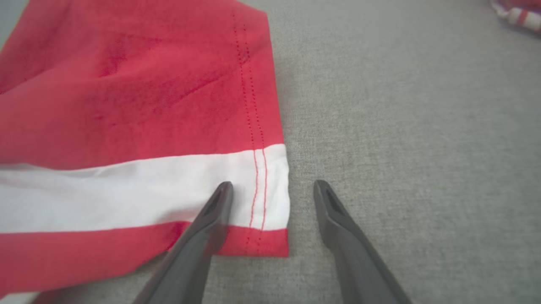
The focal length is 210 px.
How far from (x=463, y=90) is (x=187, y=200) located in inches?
6.24

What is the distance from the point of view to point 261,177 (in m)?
0.105

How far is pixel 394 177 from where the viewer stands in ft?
0.318

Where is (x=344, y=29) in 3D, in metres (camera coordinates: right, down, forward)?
(0.059, -0.109, 0.160)

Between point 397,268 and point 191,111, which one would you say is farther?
point 191,111

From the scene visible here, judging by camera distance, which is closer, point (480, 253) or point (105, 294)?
point (480, 253)

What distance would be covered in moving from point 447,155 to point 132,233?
0.150 m

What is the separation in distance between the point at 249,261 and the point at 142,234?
50 millimetres

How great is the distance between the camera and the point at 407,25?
0.487ft

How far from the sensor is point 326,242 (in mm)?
84

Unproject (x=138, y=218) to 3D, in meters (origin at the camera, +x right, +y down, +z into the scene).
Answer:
(-0.061, 0.023, 0.096)

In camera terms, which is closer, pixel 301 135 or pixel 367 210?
pixel 367 210

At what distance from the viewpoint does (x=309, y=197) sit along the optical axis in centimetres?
10.3

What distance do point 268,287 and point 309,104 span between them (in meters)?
0.105

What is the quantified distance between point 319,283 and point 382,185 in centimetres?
5.2

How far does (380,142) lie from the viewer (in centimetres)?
10.7

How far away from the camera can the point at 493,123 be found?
0.096 metres

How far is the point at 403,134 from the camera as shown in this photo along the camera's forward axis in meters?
0.106

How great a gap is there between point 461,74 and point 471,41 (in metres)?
0.036

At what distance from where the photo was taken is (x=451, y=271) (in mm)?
75

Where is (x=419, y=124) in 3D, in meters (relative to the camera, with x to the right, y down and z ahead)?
(0.078, -0.023, 0.106)
